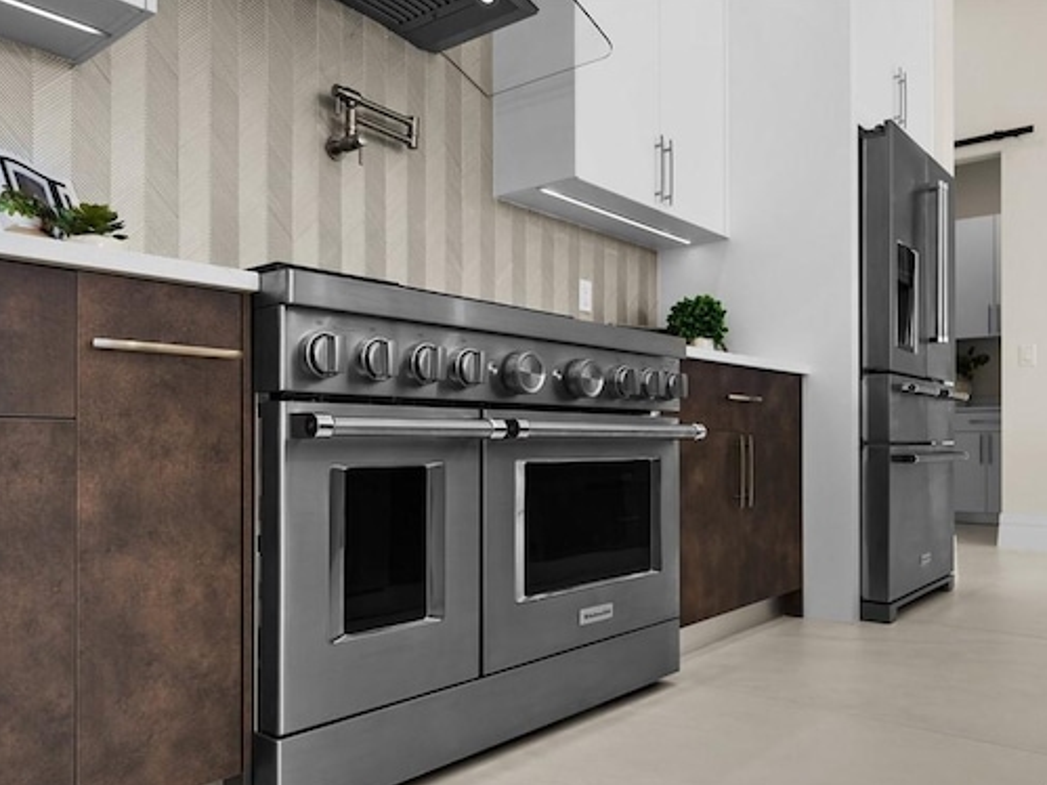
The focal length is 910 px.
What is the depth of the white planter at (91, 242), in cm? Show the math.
Opposite edges: (65, 240), (124, 243)
Actual size ≈ 9.3 cm
Size in pixels = sqrt((124 - 65)^2 + (243 - 240)^2) = 59 px
Depth = focal length * actual size / size in pixels = 910 * 9.3 / 59 = 143.4 cm
